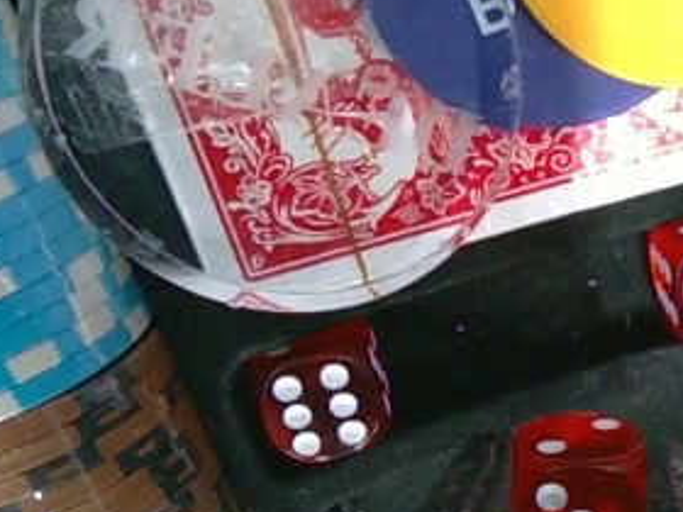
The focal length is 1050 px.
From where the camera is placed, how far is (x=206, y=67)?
135 millimetres

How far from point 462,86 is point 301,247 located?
0.099 ft

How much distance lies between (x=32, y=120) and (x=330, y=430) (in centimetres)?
5.7

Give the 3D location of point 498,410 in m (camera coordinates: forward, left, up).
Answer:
(0.162, -0.025, -0.024)

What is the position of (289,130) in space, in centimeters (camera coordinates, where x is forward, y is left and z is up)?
(13.7, 0.6, 1.5)

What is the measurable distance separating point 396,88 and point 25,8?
0.139 feet

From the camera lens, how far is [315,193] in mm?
140

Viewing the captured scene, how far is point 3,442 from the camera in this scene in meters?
0.135

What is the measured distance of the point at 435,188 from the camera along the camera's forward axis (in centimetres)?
13.9

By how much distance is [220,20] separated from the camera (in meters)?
0.133

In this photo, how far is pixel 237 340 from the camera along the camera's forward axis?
153 mm

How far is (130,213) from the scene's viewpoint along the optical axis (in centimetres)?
14.2

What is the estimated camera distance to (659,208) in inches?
5.85

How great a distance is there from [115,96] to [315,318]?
4.0cm

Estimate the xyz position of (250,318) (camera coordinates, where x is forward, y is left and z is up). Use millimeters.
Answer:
(152, 12, -9)

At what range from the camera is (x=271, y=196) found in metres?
0.140
